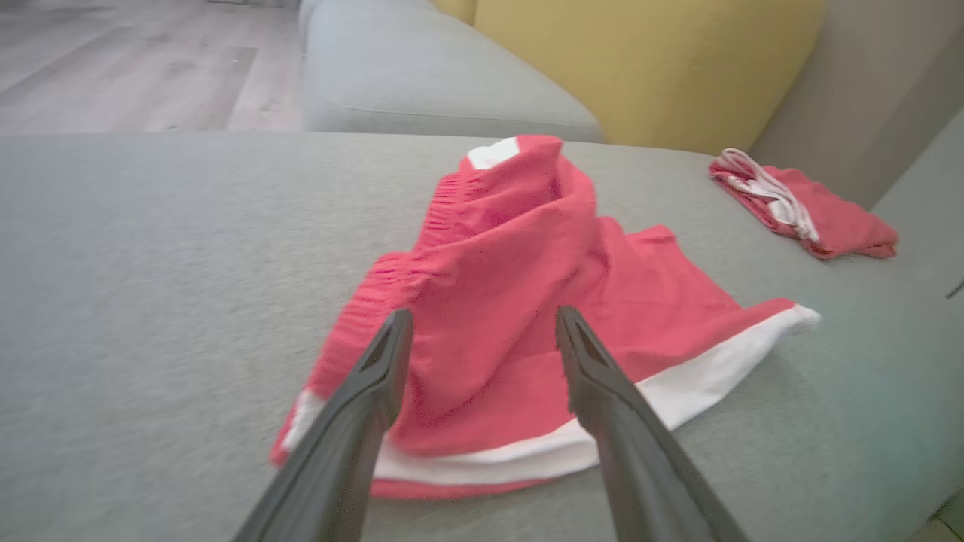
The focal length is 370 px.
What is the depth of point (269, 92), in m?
1.452
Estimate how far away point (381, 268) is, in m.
0.146
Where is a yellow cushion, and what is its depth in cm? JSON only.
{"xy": [681, 66], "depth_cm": 64.1}
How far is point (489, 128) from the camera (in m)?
0.641
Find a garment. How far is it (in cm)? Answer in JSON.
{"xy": [804, 213], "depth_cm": 37.6}
